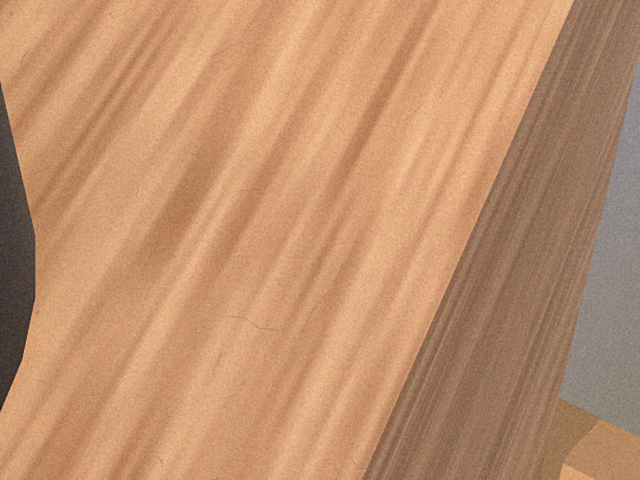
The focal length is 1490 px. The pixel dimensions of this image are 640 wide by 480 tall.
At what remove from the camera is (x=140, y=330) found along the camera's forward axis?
281 mm

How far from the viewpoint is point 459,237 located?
0.29 metres

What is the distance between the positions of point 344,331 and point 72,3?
10.6cm

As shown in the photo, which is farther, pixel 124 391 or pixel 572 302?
pixel 572 302

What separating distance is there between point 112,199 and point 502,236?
94 millimetres

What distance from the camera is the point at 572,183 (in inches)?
18.39

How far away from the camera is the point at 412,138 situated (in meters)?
0.31

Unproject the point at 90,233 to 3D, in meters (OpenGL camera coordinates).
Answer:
(-0.046, 0.001, -0.295)

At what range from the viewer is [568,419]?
0.92 m

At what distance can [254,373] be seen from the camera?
0.904 ft

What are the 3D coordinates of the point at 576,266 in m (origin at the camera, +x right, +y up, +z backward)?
(0.103, -0.011, -0.595)

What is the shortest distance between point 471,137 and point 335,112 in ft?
0.10

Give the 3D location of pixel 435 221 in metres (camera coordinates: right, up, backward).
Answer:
(0.023, 0.004, -0.296)

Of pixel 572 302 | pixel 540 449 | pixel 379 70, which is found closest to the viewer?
pixel 379 70

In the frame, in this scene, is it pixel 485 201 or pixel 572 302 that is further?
pixel 572 302

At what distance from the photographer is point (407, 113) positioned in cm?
31.3

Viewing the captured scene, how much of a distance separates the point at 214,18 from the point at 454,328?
0.09 metres

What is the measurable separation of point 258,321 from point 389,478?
0.137 ft

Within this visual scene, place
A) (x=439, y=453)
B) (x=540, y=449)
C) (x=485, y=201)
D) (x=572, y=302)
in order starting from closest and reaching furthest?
(x=485, y=201), (x=439, y=453), (x=572, y=302), (x=540, y=449)

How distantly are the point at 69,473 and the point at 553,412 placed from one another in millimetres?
527

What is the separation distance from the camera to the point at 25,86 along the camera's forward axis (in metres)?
0.32

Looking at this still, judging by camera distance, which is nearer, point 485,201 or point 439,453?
point 485,201

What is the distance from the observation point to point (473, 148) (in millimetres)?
307
